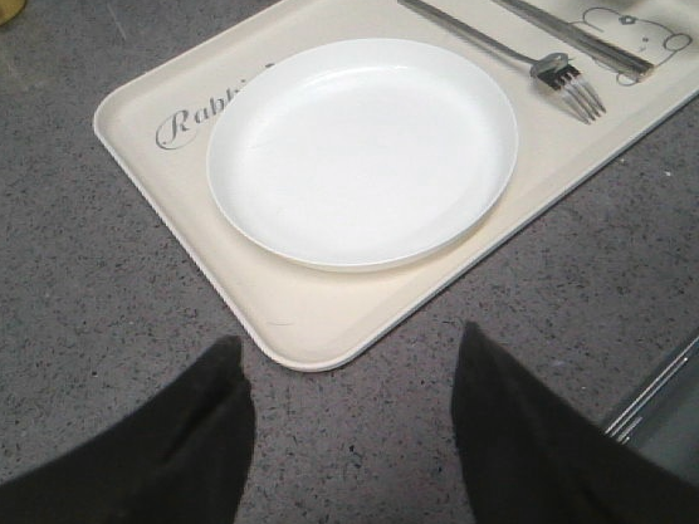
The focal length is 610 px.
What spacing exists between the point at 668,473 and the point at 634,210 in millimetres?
284

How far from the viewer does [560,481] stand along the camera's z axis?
0.252 feet

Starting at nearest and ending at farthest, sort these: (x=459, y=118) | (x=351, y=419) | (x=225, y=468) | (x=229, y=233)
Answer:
1. (x=225, y=468)
2. (x=351, y=419)
3. (x=229, y=233)
4. (x=459, y=118)

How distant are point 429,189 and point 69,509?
0.304 metres

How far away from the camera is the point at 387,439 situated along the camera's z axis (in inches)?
10.99

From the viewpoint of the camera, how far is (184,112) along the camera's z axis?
42.0cm

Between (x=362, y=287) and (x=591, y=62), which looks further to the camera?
(x=591, y=62)

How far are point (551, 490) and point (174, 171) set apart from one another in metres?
0.349

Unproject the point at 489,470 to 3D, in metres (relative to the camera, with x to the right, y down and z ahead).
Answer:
(0.023, 0.034, 0.102)

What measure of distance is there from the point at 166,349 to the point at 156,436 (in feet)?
0.821

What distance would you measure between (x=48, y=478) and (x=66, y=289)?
12.01 inches

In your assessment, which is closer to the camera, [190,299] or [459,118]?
[190,299]

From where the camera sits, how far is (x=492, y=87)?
14.71 inches

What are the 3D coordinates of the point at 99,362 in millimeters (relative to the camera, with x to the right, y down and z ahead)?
(-127, 51, 321)

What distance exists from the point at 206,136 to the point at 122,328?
0.141 m

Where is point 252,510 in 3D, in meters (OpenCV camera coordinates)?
(-0.042, 0.106, 0.270)

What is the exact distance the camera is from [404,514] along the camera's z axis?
26.1cm

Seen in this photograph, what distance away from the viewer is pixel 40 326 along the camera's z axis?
339mm

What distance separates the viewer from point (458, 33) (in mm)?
431

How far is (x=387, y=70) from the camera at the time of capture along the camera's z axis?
410mm

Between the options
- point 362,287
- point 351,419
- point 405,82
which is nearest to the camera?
point 351,419

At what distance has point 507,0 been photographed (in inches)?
17.39

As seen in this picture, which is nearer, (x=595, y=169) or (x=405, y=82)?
(x=595, y=169)
